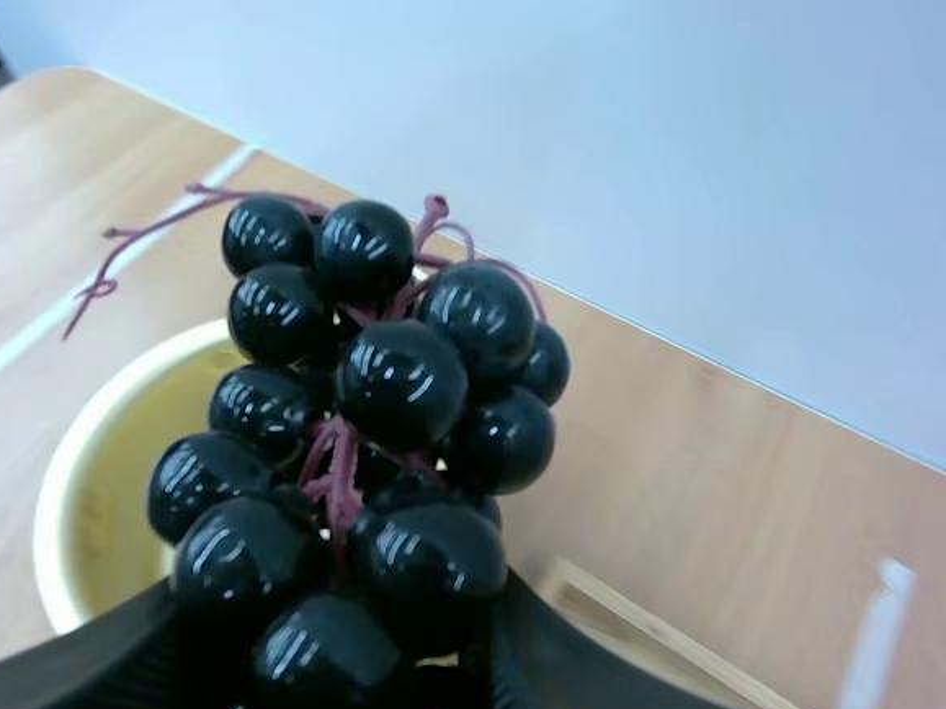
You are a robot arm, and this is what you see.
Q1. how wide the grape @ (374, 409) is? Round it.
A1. My estimate is 2cm.

